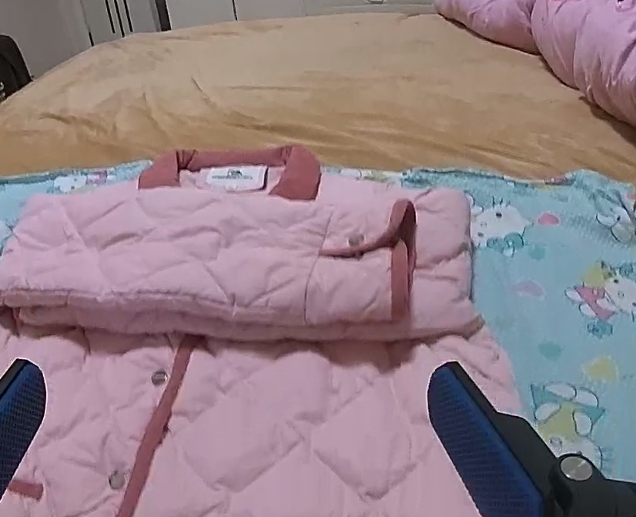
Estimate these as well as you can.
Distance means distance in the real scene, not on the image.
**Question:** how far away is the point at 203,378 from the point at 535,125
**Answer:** 0.711 m.

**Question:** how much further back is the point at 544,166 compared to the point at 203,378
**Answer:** 0.283 m.

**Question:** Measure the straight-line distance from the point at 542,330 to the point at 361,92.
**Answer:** 0.649 m.

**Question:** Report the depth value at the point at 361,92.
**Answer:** 0.910 m.

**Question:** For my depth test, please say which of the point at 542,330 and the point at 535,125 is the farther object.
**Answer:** The point at 535,125.

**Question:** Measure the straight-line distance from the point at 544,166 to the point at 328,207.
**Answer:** 0.391 m.

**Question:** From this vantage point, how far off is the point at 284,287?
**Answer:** 0.373 m.

